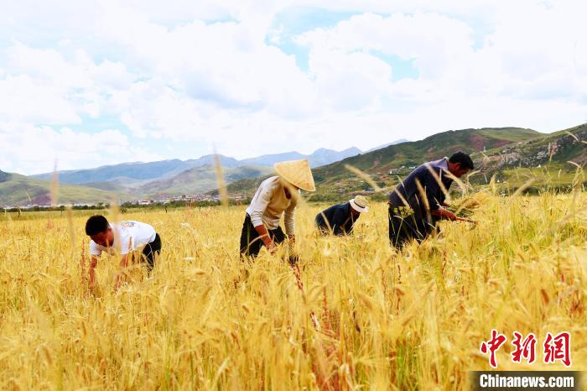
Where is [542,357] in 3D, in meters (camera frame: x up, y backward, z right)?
(-0.60, -1.50, 0.93)

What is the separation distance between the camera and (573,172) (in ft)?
11.4

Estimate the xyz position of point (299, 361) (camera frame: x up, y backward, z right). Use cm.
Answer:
(-68, -165, 3)

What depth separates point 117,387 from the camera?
2.00m

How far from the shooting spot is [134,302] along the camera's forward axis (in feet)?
9.55

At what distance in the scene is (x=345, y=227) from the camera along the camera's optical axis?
7691mm

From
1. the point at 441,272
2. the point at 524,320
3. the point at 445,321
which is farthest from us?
the point at 441,272

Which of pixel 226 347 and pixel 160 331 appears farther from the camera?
pixel 160 331

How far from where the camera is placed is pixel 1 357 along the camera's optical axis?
6.59 ft

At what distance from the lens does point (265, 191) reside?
16.5 ft

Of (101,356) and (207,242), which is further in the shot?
(207,242)

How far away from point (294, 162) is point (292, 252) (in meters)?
1.25

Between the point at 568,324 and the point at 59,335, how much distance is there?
8.97 feet

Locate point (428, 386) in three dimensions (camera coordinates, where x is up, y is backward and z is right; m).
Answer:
(-0.71, -1.48, 0.50)

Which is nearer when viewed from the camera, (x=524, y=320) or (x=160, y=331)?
(x=524, y=320)

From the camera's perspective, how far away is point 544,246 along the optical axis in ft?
9.82

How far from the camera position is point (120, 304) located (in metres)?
2.79

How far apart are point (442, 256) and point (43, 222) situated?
52.1 feet

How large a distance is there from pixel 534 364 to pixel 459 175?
436 centimetres

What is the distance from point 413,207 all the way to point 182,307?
4.02 m

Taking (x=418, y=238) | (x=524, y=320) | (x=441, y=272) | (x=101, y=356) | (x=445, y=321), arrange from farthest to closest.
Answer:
(x=418, y=238) → (x=441, y=272) → (x=101, y=356) → (x=445, y=321) → (x=524, y=320)

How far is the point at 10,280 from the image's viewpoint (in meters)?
4.07

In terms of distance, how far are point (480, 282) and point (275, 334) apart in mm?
1244
